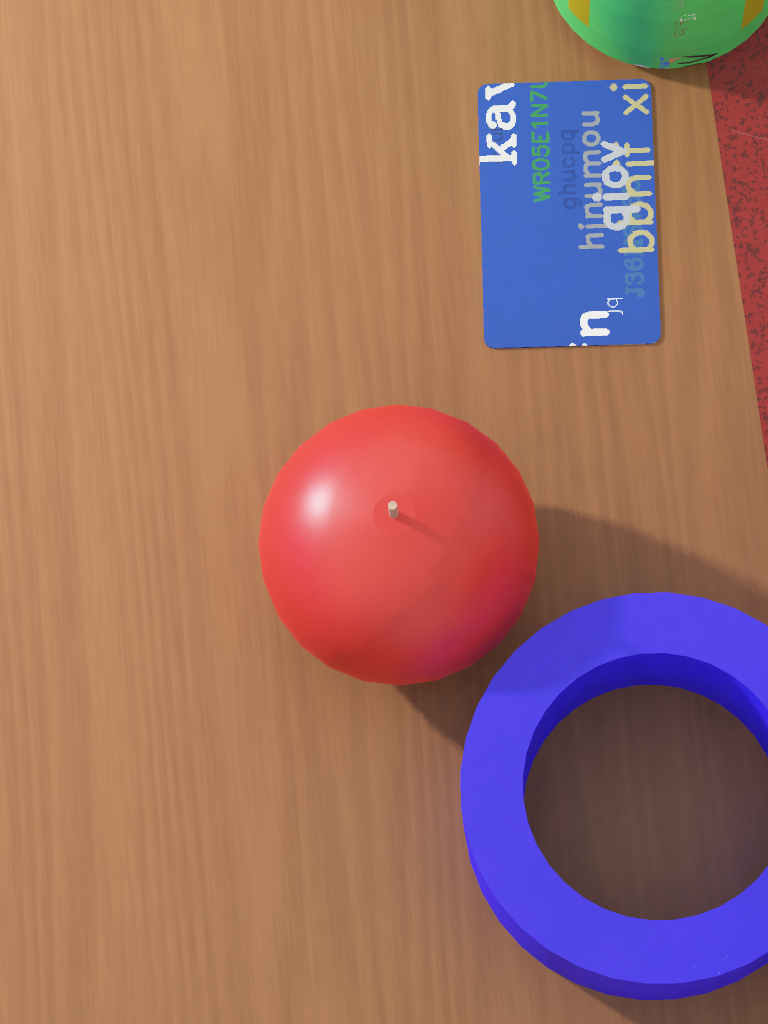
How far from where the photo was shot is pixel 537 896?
922 mm

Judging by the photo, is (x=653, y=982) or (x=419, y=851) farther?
(x=419, y=851)

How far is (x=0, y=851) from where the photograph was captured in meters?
0.98

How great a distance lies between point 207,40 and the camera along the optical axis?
1.04m

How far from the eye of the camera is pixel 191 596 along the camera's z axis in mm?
996

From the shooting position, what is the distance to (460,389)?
1.01 m

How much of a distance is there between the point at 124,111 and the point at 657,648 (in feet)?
0.81

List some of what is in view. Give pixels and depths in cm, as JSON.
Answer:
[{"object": "card", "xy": [568, 214], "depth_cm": 101.9}]

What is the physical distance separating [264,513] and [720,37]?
207 mm

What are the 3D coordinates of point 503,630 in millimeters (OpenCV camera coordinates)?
(34, 34, 946)

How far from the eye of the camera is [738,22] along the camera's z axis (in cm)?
100.4

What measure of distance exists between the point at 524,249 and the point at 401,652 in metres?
0.15

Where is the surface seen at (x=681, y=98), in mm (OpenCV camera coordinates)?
(93, -129, 1028)

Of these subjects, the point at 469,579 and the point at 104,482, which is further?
the point at 104,482

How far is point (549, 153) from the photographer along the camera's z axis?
102.4 centimetres

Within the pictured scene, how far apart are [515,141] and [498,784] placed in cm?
21.5

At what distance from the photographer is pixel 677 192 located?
3.348 ft
